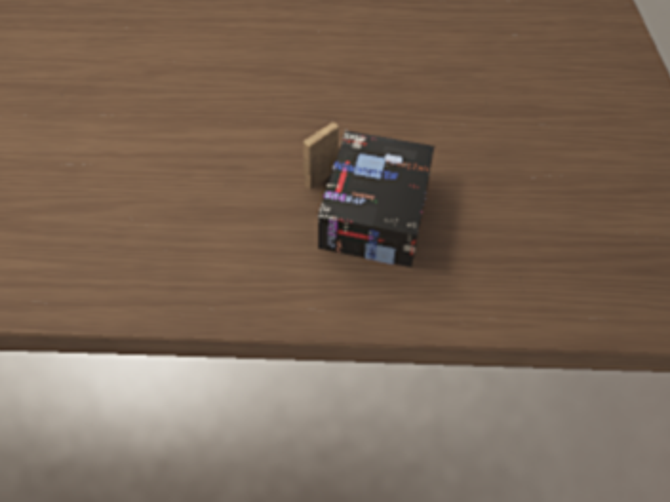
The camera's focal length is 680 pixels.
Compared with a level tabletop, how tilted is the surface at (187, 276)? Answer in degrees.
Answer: 0 deg
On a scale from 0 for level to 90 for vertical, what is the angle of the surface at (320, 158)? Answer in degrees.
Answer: 90 deg
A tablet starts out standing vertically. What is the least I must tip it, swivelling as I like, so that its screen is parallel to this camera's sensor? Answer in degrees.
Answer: 54 deg
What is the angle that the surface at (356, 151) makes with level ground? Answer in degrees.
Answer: 0 deg
